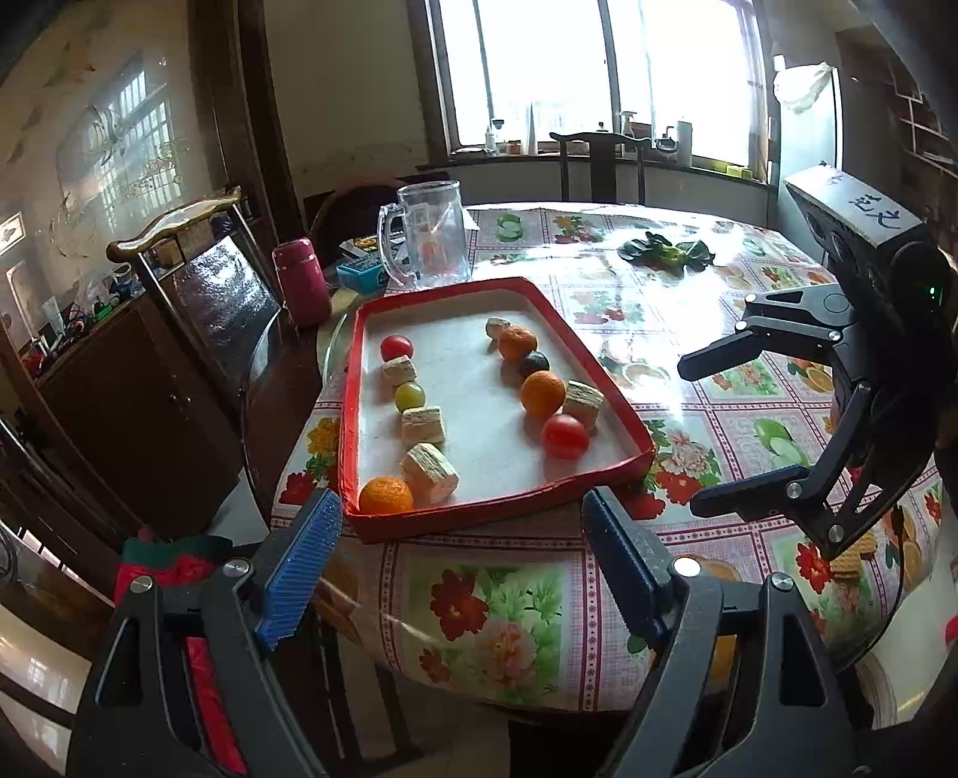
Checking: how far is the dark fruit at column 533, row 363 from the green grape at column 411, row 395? Straight-line distance, the dark fruit at column 533, row 363 to the green grape at column 411, row 395: 4.3 inches.
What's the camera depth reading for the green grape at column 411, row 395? Seen from the camera, the green grape at column 411, row 395 lies at a depth of 11.8 inches.
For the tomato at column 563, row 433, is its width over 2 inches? No.
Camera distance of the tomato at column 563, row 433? The estimated depth of the tomato at column 563, row 433 from the camera is 9.5 inches.
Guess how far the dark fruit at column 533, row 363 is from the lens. The dark fruit at column 533, row 363 lies at roughly 12.4 inches from the camera.
